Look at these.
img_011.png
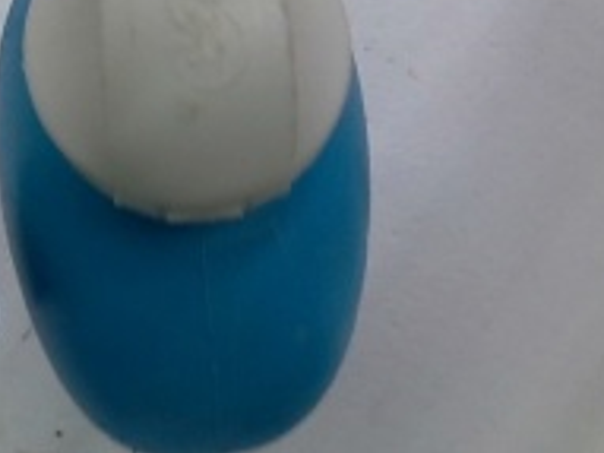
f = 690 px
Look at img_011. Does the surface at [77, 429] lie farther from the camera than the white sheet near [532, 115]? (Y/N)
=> N
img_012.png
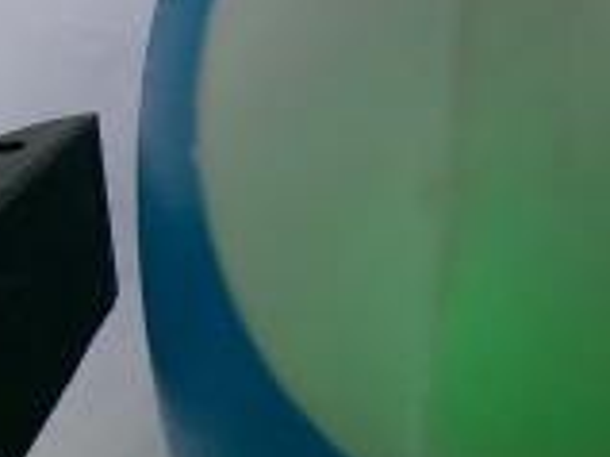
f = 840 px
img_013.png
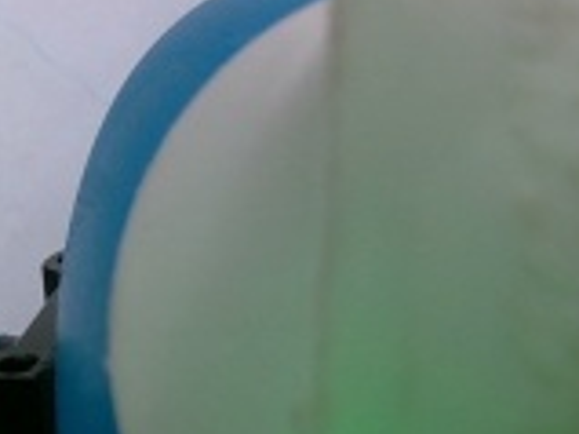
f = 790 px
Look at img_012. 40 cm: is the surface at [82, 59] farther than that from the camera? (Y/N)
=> N
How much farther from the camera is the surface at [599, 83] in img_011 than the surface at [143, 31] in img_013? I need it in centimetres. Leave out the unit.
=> 5.1
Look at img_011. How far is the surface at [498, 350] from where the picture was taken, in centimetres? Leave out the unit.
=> 27.1
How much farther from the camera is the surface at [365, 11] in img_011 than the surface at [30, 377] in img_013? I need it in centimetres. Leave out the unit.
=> 18.9
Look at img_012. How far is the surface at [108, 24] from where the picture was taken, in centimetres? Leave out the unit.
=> 22.4
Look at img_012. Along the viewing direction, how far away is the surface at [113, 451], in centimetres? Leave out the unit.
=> 22.2
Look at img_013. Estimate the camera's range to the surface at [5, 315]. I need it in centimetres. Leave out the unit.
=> 21.9
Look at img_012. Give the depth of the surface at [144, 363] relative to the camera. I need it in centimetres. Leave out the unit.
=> 22.2
